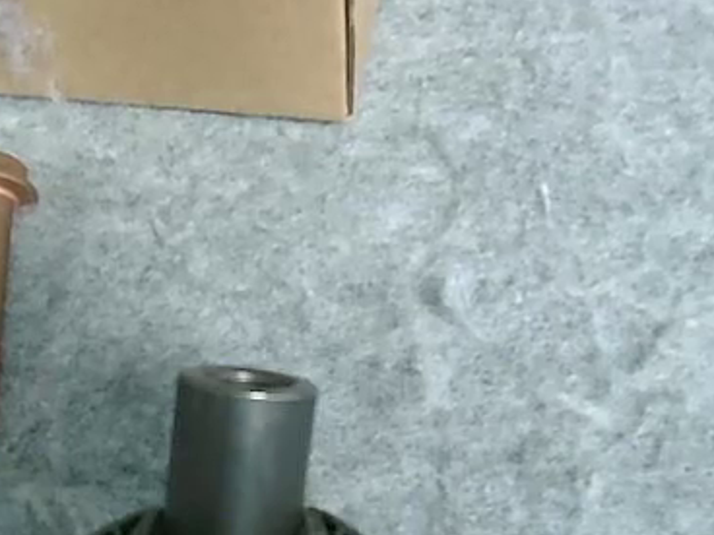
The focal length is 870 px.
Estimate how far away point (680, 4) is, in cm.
22.9
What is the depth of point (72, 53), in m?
0.209
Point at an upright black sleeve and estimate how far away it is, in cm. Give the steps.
Location: (241, 466)
Edge pixels: (165, 502), (299, 519)
Apparent span = sqrt((299 - 165)^2 + (519 - 502)^2) = 135 px
Real span: about 1.8 cm
Distance = focal length * real span / apparent span = 870 * 1.8 / 135 = 11.6 cm
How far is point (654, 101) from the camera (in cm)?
21.5
